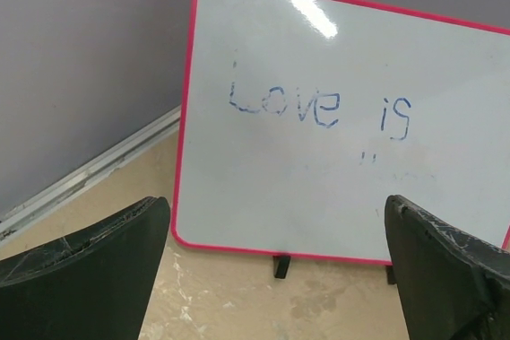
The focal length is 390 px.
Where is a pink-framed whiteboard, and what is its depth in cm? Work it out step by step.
Position in the image: (376, 118)
Endpoints: (358, 261), (386, 6)
Size in pixels = sqrt((386 - 358)**2 + (261 - 6)**2) = 257 px
Real size ~ 29.3 cm
Depth = focal length * real size / size in pixels = 390 * 29.3 / 257 = 44.5 cm
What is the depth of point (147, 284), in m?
0.125
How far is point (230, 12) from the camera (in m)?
0.369
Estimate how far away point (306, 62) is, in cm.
39.1
